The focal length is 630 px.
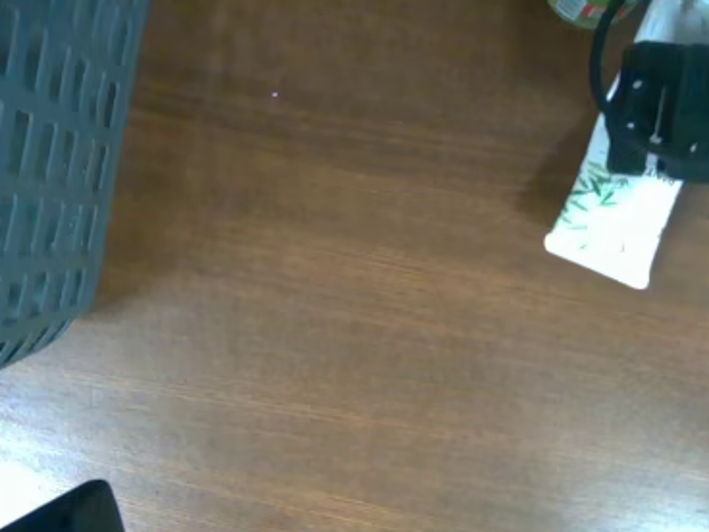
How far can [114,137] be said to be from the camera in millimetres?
416

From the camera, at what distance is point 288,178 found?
0.43 metres

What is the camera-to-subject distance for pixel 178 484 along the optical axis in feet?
1.43

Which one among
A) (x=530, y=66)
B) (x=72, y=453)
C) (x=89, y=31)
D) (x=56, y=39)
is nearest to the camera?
(x=56, y=39)

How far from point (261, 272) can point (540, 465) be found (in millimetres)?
231

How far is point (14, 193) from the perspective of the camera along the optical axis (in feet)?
0.99

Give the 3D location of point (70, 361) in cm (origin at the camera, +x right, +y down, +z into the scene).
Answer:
(-18.8, 6.4, 44.3)

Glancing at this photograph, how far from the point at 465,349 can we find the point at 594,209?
125mm

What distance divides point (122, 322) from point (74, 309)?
0.04 metres

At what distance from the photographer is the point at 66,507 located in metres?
0.09

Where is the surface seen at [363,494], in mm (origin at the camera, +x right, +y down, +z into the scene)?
(7, 156, 425)

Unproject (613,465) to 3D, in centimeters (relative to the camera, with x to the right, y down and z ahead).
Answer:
(17.9, 13.8, 40.8)

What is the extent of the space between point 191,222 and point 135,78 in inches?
3.99

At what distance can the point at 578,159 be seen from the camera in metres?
0.41

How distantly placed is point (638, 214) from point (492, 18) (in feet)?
0.54

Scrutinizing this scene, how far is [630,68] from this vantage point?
309mm

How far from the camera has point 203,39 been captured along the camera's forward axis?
0.43 m

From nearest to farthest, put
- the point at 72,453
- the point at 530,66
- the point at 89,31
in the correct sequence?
the point at 89,31 → the point at 530,66 → the point at 72,453

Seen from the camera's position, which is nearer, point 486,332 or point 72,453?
point 486,332

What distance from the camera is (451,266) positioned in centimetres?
41.8

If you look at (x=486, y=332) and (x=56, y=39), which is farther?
(x=486, y=332)

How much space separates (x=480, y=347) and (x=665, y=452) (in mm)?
149

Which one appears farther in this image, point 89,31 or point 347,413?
point 347,413
